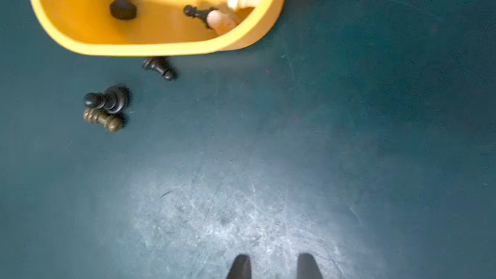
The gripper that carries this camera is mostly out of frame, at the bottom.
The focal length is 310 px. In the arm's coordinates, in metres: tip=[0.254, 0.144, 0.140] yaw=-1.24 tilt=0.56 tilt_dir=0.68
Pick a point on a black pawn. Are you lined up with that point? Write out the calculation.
Black pawn: at (107, 100)
Where the gripper would land: (302, 187)
Offset right in the image ≈ -0.154 m
Offset up in the image ≈ 0.060 m
Image right, in the arm's axes = (cos(yaw), sin(yaw)) = (cos(-1.24), sin(-1.24)) = (0.325, -0.946)
Image up, in the arm's axes = (-sin(yaw), cos(yaw)) = (0.946, 0.325)
Move = offset right × image right + offset up × image up = -0.154 × (0.325, -0.946) + 0.060 × (0.946, 0.325) = (0.007, 0.165) m
Goal = tip + move = (0.254, 0.144) + (0.007, 0.165) = (0.261, 0.309) m
Length of the move = √(0.007² + 0.165²) = 0.165 m
Lined up (within 0.02 m)? 0.165 ≥ 0.02, so no
